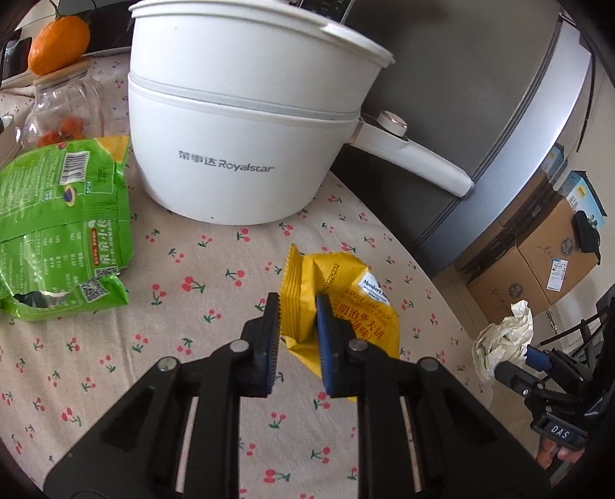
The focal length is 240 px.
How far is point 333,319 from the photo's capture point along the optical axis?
0.093 meters

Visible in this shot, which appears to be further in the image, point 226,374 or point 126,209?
point 126,209

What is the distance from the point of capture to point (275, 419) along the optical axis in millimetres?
120

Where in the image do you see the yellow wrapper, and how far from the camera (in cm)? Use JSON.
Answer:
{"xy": [346, 291], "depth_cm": 13.0}

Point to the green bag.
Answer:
(57,214)

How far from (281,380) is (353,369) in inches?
3.58

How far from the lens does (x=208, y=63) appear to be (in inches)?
3.56

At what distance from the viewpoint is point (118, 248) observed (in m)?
0.135

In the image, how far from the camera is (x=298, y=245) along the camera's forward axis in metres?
0.218

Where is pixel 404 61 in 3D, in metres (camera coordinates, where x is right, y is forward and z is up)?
(0.215, 0.334, 0.362)

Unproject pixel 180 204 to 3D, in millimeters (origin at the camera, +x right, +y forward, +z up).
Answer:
(-93, 171, 30)

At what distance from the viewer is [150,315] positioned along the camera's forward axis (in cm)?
13.5

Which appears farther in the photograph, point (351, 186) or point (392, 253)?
point (351, 186)

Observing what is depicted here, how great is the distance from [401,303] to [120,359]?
0.243m

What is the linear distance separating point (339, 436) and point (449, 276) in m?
0.851

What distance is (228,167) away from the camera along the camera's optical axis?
0.145m

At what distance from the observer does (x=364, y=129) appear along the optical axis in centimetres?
21.1

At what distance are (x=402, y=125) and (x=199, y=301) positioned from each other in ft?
0.841

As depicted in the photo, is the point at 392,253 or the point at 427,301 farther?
the point at 392,253
